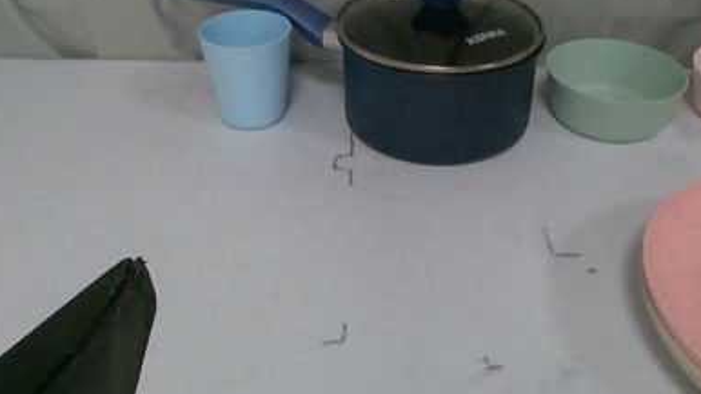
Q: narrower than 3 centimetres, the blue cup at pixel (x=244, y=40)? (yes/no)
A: No.
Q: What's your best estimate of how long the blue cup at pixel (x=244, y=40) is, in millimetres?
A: ~103 millimetres.
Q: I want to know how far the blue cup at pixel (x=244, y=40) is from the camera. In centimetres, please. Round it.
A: ~63 centimetres.
